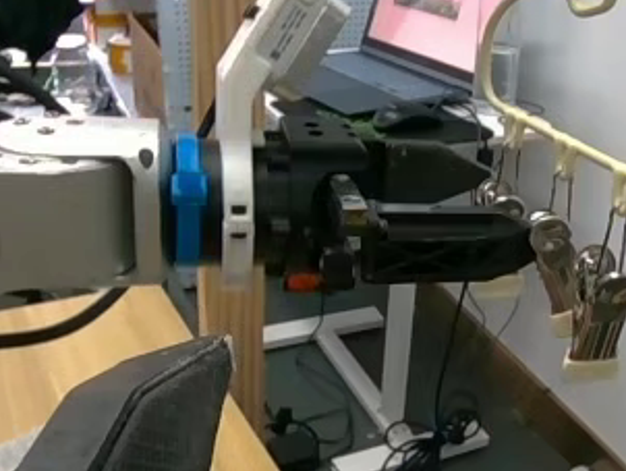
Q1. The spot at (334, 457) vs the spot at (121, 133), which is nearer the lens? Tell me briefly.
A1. Going with the spot at (121, 133).

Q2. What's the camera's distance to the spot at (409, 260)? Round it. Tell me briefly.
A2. Approximately 30 centimetres.

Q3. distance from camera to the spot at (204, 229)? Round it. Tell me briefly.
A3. 30 centimetres from the camera.

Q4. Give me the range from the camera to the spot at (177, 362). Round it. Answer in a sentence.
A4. It's roughly 9 centimetres from the lens.

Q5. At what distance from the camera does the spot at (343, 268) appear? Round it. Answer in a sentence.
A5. I'd say 30 centimetres.

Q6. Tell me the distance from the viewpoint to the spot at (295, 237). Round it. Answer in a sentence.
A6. I'd estimate 31 centimetres.

